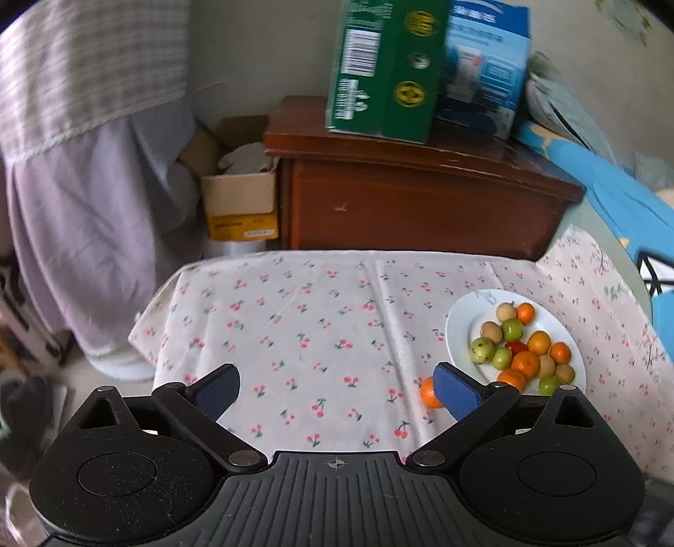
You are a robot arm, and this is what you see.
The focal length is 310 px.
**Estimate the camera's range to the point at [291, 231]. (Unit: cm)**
Seen from the camera, the point at [291, 231] lies at a depth of 41.4 cm.

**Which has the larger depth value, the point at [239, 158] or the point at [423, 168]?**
Given the point at [239, 158] and the point at [423, 168], the farther one from the lens is the point at [239, 158].

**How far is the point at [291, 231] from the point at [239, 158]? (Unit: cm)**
The straight-line distance between the point at [291, 231] and the point at [239, 158] is 31.2 cm.

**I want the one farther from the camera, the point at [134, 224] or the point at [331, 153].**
Of the point at [134, 224] and the point at [331, 153], the one sitting further away is the point at [134, 224].

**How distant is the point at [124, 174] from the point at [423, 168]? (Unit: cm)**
The point at [423, 168] and the point at [124, 174] are 40.7 cm apart.

